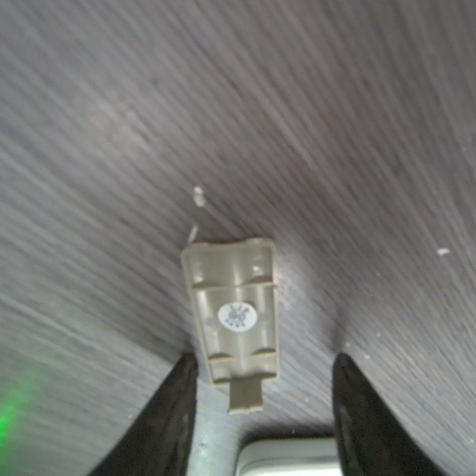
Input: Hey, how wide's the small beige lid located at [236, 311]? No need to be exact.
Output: 24 mm
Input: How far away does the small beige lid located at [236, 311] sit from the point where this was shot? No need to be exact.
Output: 83 mm
